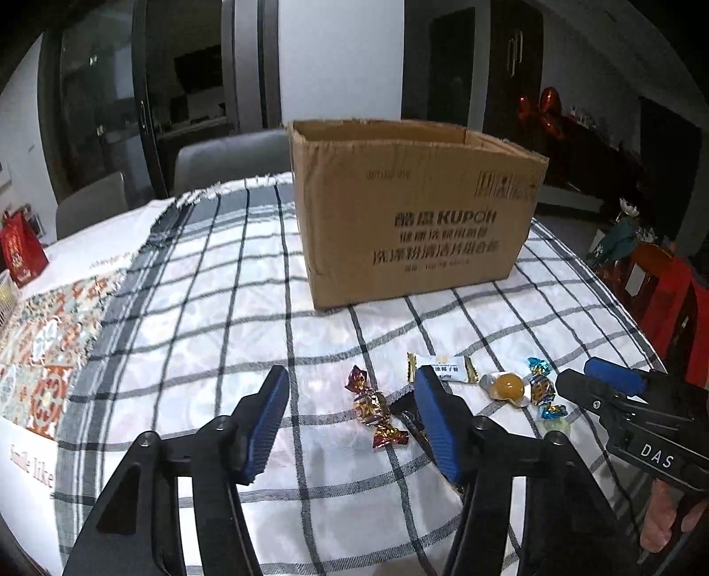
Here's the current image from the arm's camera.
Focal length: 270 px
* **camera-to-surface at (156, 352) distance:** 21.2 cm.
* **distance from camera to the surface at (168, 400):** 17.8 cm.
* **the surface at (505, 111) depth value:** 172.3 cm.
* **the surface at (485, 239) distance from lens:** 23.6 cm.
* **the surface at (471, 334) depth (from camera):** 23.3 cm.
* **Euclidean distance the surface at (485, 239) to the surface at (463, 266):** 3.6 cm.
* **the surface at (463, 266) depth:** 25.5 cm.
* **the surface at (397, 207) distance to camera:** 19.2 cm.
